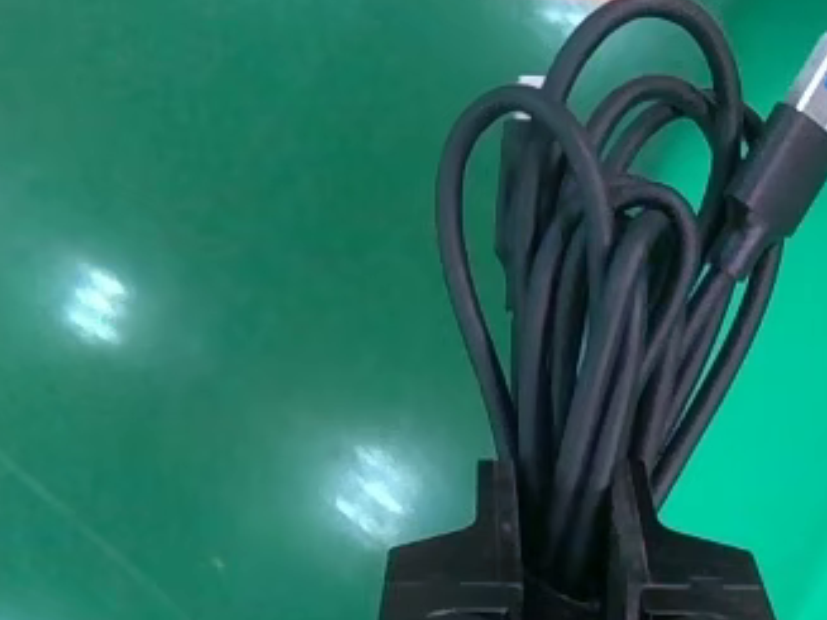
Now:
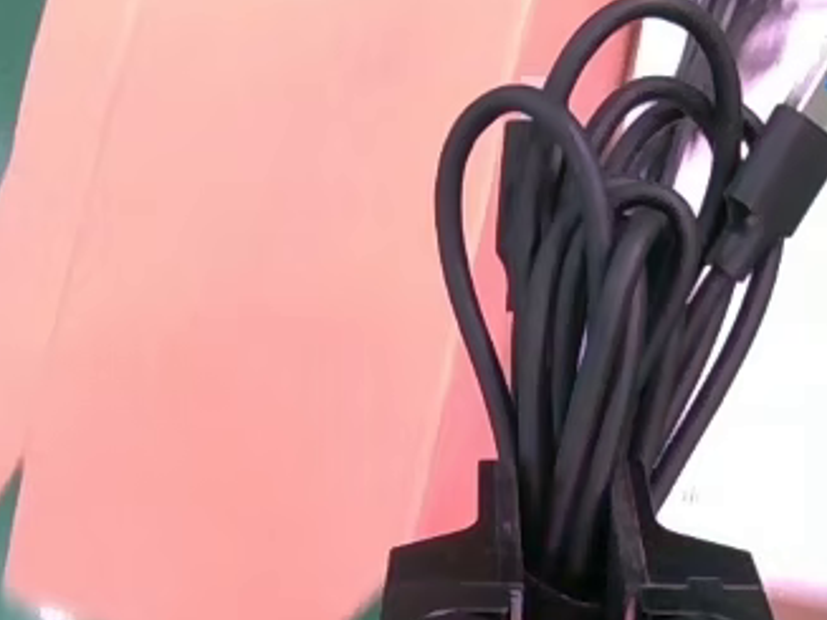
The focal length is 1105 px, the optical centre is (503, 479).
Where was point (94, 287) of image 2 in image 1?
out of view
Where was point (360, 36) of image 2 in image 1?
out of view
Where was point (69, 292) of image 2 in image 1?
out of view
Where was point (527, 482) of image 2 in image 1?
on the gripper
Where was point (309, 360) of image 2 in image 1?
out of view
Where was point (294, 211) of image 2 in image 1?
out of view
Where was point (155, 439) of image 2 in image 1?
out of view
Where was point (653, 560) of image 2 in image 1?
on the gripper
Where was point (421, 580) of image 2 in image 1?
on the gripper
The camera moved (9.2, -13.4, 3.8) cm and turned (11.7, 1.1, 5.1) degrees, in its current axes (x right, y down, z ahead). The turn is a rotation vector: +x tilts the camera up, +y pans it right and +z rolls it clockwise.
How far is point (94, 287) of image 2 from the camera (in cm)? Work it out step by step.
Same point in image 1: out of view, so can't triangulate
Estimated depth ~ 38.7 cm
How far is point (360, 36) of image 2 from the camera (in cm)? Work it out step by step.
Same point in image 1: out of view, so can't triangulate
Estimated depth ~ 33.5 cm
